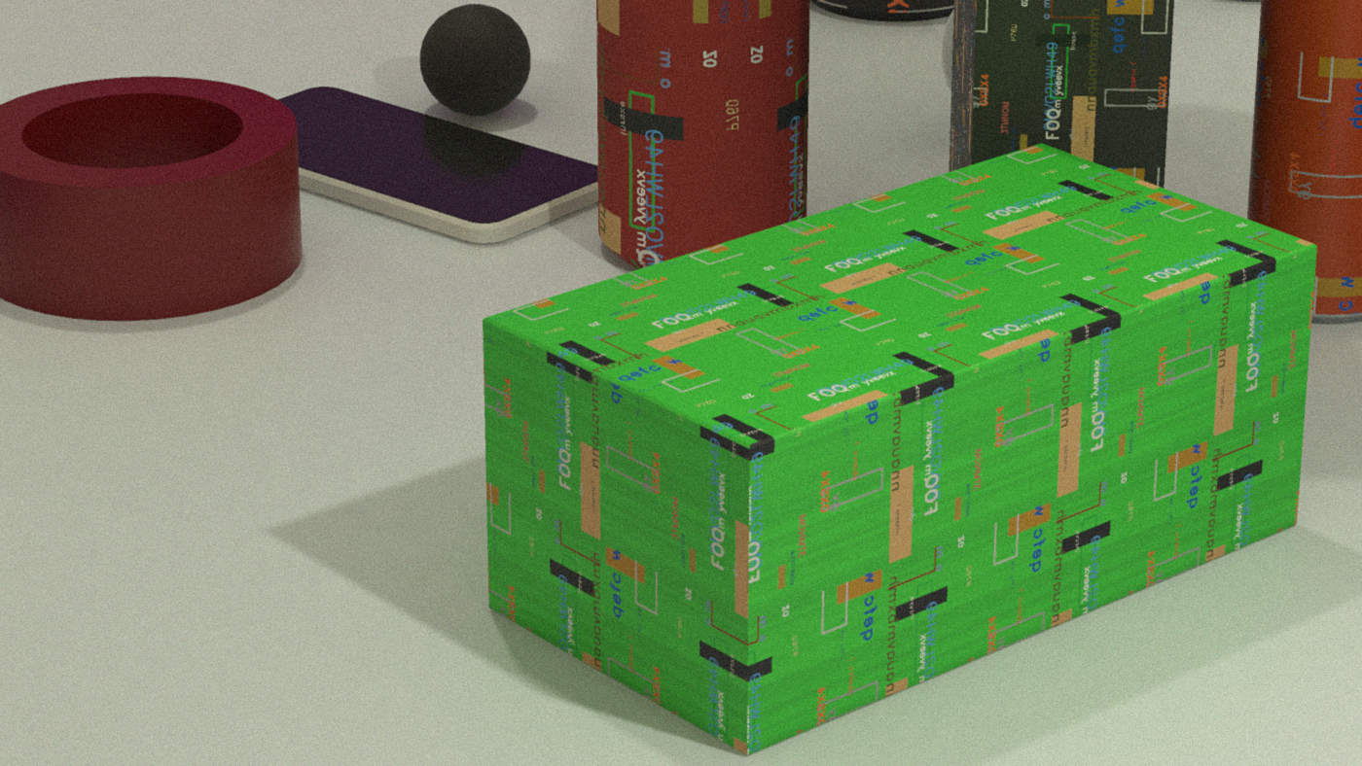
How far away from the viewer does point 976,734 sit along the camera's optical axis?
3.336 ft

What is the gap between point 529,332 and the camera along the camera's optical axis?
40.81 inches

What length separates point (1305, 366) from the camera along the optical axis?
3.648ft

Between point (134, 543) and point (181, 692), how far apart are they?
9.6cm

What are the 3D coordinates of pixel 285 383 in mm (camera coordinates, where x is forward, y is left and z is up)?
(1231, 128, 0)

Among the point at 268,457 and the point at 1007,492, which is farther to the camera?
the point at 268,457

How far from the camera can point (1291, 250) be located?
1.093m

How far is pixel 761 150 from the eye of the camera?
1.294 metres

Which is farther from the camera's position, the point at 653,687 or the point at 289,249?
the point at 289,249

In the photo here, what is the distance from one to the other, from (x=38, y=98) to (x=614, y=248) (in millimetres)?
211

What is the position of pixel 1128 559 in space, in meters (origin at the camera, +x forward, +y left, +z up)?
(1.085, -0.128, -0.050)

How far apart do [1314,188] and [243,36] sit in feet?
1.628

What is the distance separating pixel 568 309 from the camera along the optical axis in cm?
105.2

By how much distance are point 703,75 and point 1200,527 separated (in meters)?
0.268

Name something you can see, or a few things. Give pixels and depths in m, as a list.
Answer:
- ball (475, 59): 1.440 m
- box (891, 436): 1.003 m

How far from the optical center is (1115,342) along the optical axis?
1051 mm

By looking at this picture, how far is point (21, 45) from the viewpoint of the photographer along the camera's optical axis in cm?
154.4

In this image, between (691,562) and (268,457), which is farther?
(268,457)
